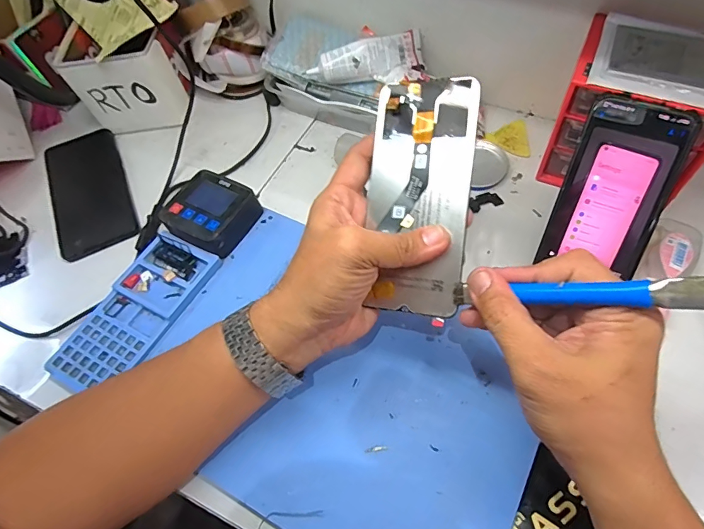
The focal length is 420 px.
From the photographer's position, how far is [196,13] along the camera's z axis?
1.623 ft

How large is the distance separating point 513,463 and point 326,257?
20.0 cm

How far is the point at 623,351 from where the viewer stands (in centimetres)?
19.5

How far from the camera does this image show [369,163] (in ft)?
0.988

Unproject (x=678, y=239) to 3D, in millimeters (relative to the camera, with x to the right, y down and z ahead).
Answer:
(287, -22, 346)

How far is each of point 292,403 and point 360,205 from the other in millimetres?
163

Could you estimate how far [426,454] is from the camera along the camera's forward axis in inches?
11.97

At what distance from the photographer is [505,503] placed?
0.280m

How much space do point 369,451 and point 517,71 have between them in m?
0.423

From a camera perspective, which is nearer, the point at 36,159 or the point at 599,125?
the point at 599,125

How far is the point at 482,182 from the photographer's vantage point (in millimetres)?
431

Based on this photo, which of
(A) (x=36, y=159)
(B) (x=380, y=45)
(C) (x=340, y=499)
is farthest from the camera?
(A) (x=36, y=159)

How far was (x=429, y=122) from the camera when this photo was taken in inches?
11.20

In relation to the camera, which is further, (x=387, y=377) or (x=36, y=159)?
(x=36, y=159)

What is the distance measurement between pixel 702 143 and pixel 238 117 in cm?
47.2

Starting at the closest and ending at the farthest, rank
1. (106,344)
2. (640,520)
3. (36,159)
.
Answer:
(640,520) → (106,344) → (36,159)

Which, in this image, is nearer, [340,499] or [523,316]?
[523,316]

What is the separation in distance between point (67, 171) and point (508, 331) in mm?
505

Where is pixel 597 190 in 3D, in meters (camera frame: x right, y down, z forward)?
(0.200, -0.060, 0.327)

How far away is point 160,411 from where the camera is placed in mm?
278

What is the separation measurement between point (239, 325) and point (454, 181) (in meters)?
0.167

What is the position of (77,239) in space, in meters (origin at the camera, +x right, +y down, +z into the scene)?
(-0.268, -0.024, 0.446)

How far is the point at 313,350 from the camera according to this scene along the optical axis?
28.3 cm
